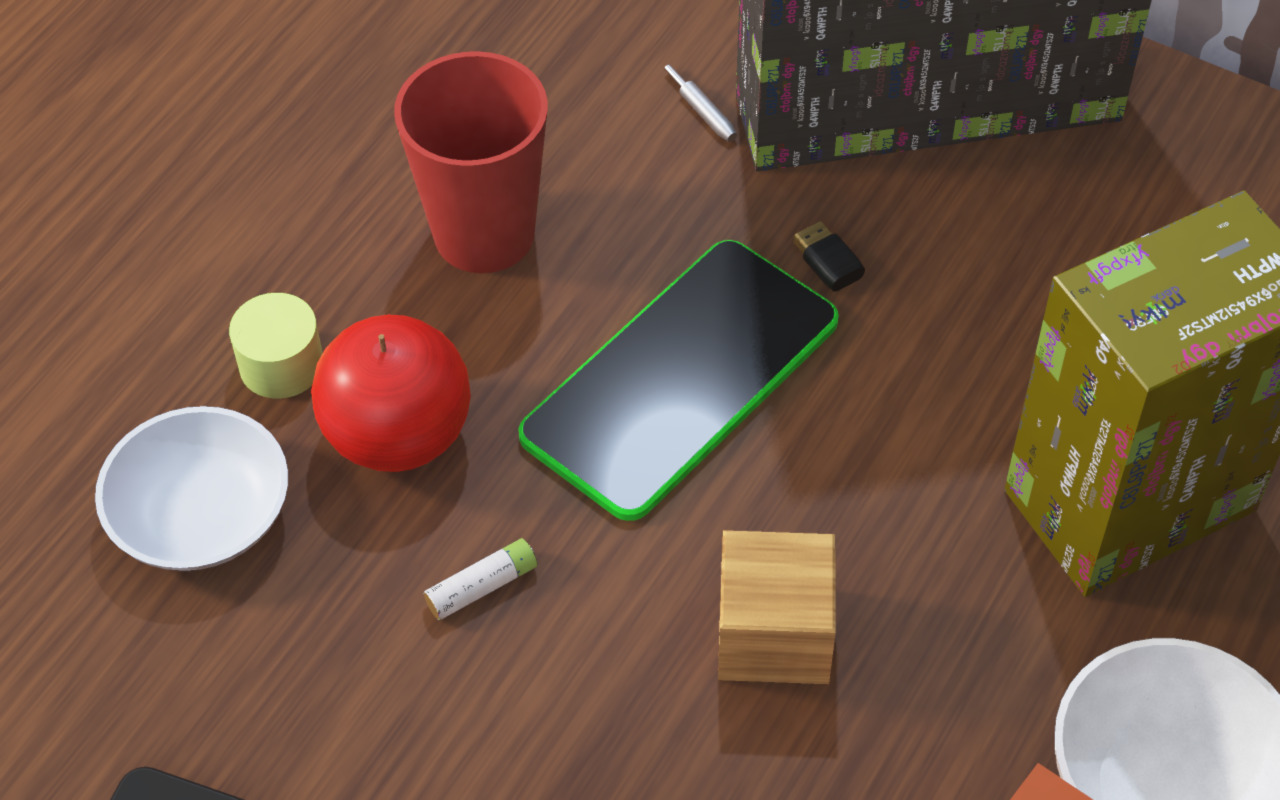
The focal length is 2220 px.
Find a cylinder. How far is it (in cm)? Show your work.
Location: (276, 344)
Opposite edges: (264, 294), (289, 396)
Apparent size = √((289 − 264)² + (396 − 294)²) = 105 px
Physical size ≈ 4.9 cm
Depth = focal length × physical size / apparent size = 2220 × 4.9 / 105 = 103.6 cm
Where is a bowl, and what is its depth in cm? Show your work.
Location: (192, 488)
Opposite edges: (96, 489), (286, 489)
Apparent size = 286 − 96 = 190 px
Physical size ≈ 8.4 cm
Depth = focal length × physical size / apparent size = 2220 × 8.4 / 190 = 98.1 cm
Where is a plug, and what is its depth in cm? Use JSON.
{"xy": [703, 106], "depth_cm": 113.2}
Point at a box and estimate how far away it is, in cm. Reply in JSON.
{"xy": [1154, 394], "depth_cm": 85.1}
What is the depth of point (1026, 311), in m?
1.065
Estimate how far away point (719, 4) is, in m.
1.185
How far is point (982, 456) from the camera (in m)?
1.018
